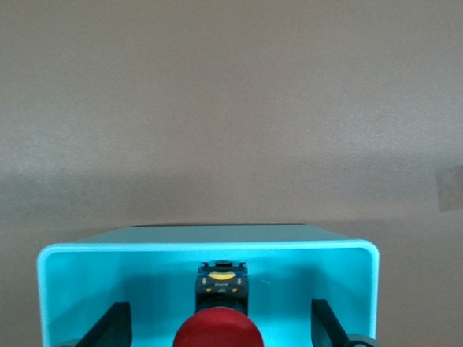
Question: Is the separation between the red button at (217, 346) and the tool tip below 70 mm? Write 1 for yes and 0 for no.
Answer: 1

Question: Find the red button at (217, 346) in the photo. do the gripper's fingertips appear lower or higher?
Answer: higher

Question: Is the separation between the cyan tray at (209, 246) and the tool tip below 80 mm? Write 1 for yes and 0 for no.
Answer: 1

